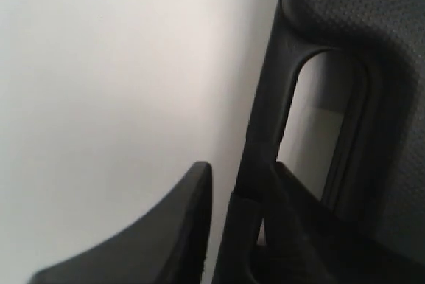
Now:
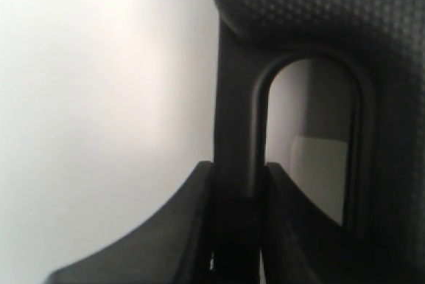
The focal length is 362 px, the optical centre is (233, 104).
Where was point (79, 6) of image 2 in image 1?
out of view
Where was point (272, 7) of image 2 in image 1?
moved
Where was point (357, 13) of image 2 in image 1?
moved
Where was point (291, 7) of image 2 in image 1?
moved
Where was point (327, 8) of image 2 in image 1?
moved
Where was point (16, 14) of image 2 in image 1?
out of view
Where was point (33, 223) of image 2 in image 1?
out of view
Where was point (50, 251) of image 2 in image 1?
out of view
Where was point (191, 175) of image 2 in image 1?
on the gripper
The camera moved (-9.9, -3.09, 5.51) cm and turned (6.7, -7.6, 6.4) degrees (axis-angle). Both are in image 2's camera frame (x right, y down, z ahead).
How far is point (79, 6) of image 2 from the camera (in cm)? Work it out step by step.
Match in image 1: out of view, so can't triangulate
Depth ≈ 14.5 cm
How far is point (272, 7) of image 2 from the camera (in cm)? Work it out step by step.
Match in image 1: it moved, so can't triangulate
Depth ≈ 7.2 cm
